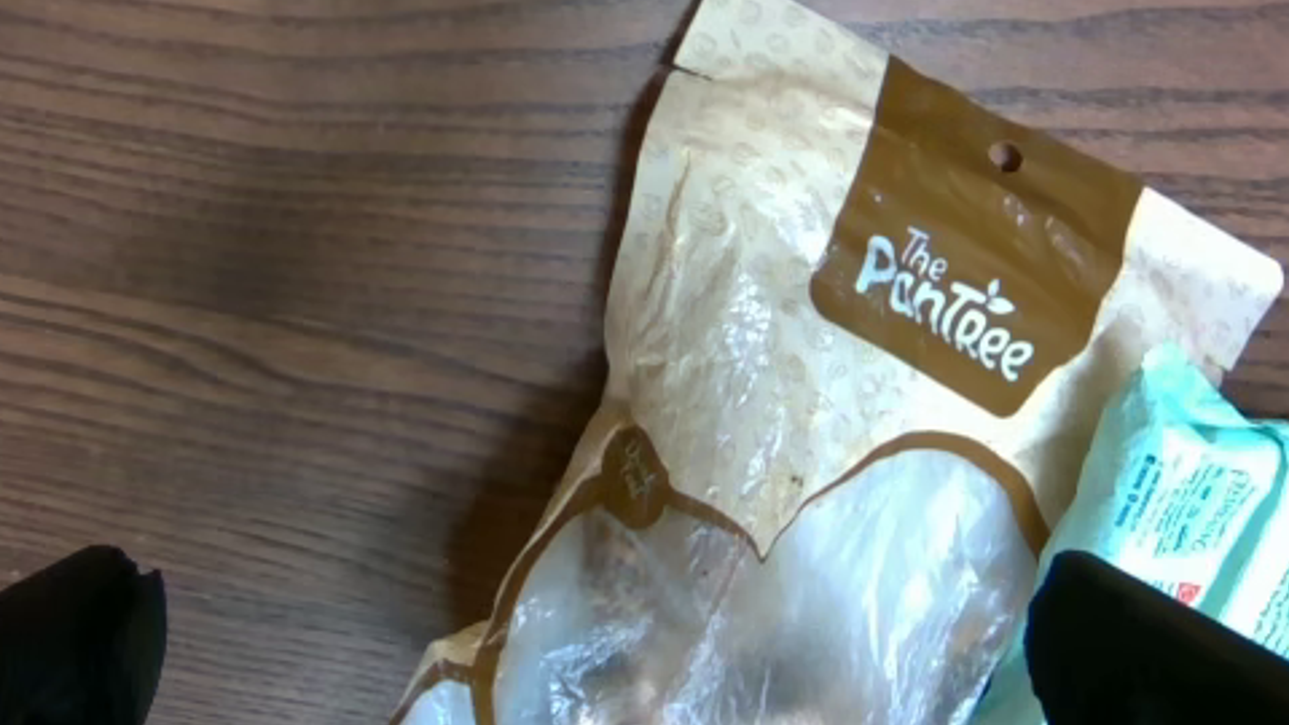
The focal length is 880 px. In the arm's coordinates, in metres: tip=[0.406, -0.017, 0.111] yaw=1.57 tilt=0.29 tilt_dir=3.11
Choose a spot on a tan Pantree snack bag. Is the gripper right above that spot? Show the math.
Tan Pantree snack bag: pixel (903, 280)
Going straight down, the gripper lands at: (556, 352)
Error right in the picture ≈ 0.073 m
Error up in the picture ≈ 0.023 m
Picture right, in the arm's axes = (cos(yaw), sin(yaw)) = (cos(1.57), sin(1.57)) = (0.001, 1.000)
Picture up, in the arm's axes = (-sin(yaw), cos(yaw)) = (-1.000, 0.001)
Move = error right · picture right + error up · picture up = 0.073 · (0.001, 1.000) + 0.023 · (-1.000, 0.001) = (-0.023, 0.073) m
New position = tip + move = (0.406, -0.017) + (-0.023, 0.073) = (0.383, 0.056) m
Distance to move = √((-0.023)² + 0.073²) = 0.077 m
Lined up (within 0.02 m)? 0.077 ≥ 0.02, so no
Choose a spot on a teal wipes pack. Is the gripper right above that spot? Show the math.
Teal wipes pack: pixel (1250, 514)
Going straight down, the gripper lands at: (556, 352)
Error right in the picture ≈ 0.147 m
Error up in the picture ≈ -0.025 m
Picture right, in the arm's axes = (cos(yaw), sin(yaw)) = (cos(1.57), sin(1.57)) = (0.001, 1.000)
Picture up, in the arm's axes = (-sin(yaw), cos(yaw)) = (-1.000, 0.001)
Move = error right · picture right + error up · picture up = 0.147 · (0.001, 1.000) + (-0.025) · (-1.000, 0.001) = (0.025, 0.147) m
New position = tip + move = (0.406, -0.017) + (0.025, 0.147) = (0.431, 0.130) m
Distance to move = √(0.025² + 0.147²) = 0.149 m
Lined up (within 0.02 m)? 0.149 ≥ 0.02, so no
